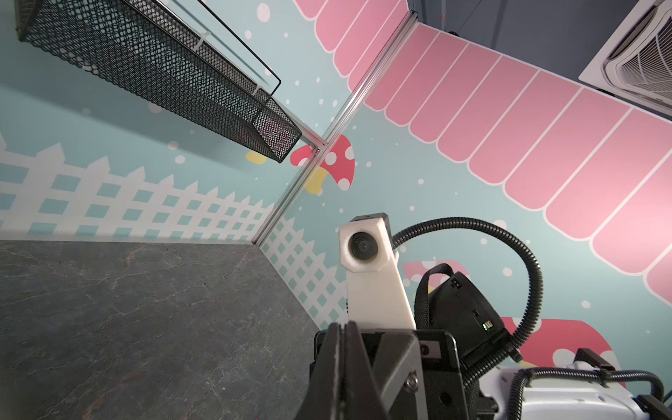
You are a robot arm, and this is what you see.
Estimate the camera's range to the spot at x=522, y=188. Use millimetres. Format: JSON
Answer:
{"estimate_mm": 597}
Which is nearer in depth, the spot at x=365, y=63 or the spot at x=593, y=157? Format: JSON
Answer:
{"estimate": "spot at x=593, y=157"}
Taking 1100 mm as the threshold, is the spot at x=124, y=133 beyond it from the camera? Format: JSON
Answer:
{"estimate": false}
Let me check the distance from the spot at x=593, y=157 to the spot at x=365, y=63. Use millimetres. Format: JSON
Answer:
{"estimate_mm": 660}
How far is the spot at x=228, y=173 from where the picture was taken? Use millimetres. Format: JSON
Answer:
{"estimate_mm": 664}
